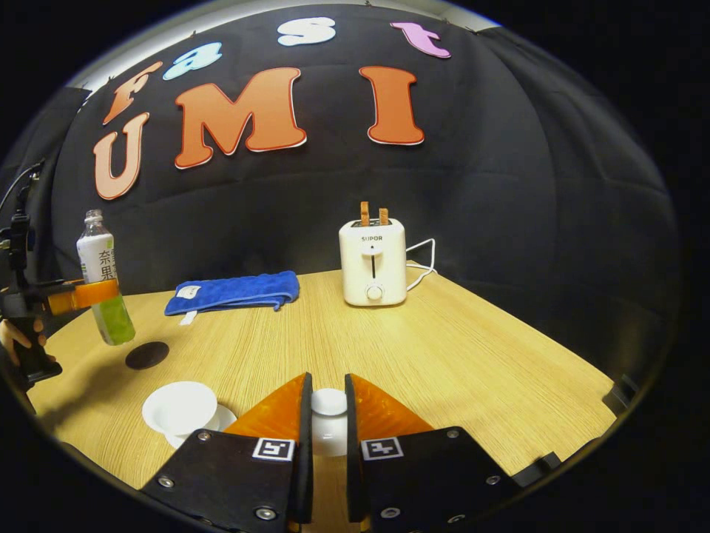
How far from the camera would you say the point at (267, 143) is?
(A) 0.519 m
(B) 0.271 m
A
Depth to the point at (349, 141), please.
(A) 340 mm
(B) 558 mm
B
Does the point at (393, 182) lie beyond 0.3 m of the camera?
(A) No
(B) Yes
B
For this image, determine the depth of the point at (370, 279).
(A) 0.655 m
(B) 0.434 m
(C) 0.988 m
B
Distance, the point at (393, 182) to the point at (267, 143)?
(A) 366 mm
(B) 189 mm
A
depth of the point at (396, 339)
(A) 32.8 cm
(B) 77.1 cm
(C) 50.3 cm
A
